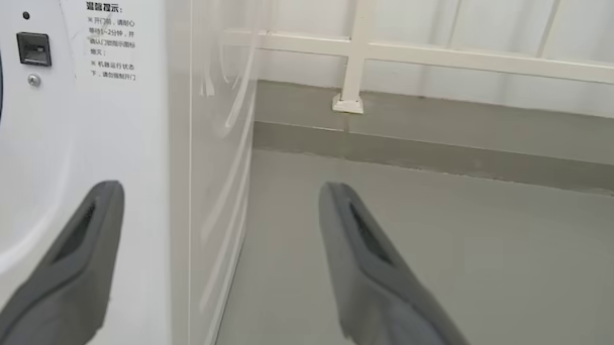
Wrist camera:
Estimate the distance between the camera and the point at x=172, y=131. I need it in cm. Answer: 31.9 cm
Let me know the depth of the point at x=301, y=326. I need it in cm. Answer: 76.3 cm
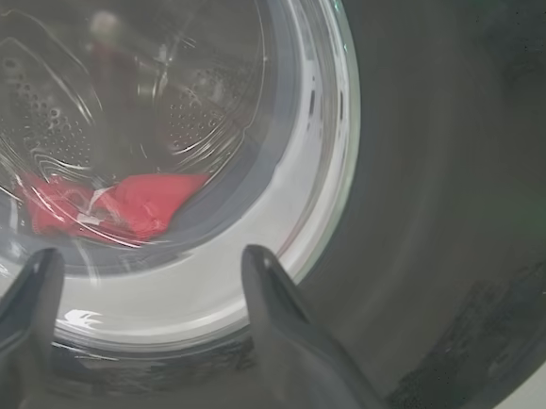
Estimate the distance between the camera and the red clothes seen at x=114, y=203. I need it in cm. Answer: 39.9 cm
Let me know the depth of the point at x=149, y=96. I need it in cm. Answer: 37.0 cm
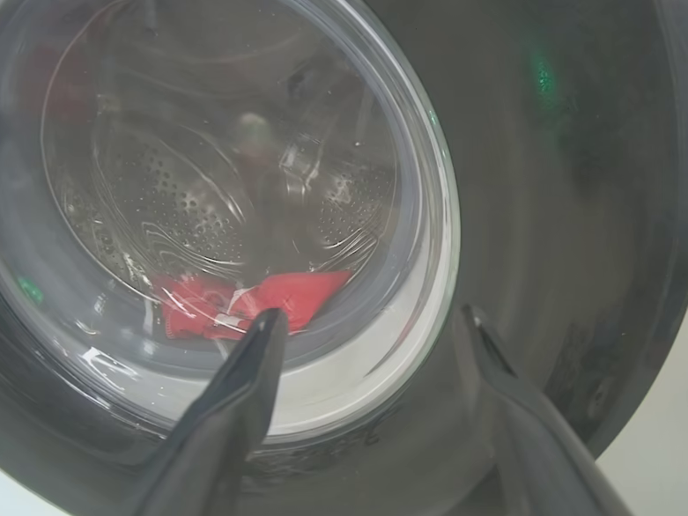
Estimate the distance between the camera and the point at x=294, y=279. I need it in cm. Answer: 40.7 cm
Let me know the depth of the red clothes seen at x=285, y=294. I need it in cm. Answer: 40.9 cm
